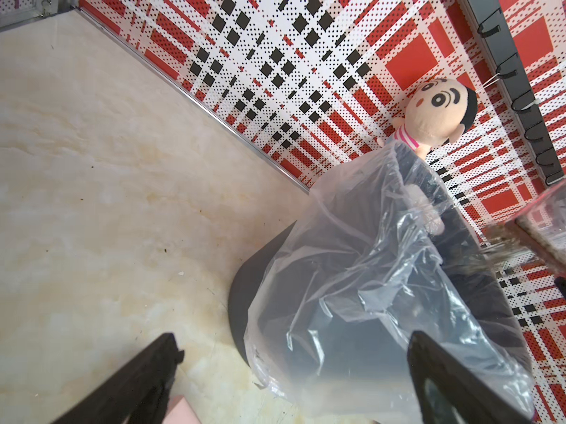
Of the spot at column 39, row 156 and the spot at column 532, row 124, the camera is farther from the spot at column 532, row 124.
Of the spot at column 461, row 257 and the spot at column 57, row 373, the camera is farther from the spot at column 461, row 257.
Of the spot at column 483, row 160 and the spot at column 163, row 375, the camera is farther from the spot at column 483, row 160.
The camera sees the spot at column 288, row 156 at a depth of sixty-five centimetres.
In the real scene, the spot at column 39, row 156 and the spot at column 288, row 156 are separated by forty-seven centimetres, point to point.
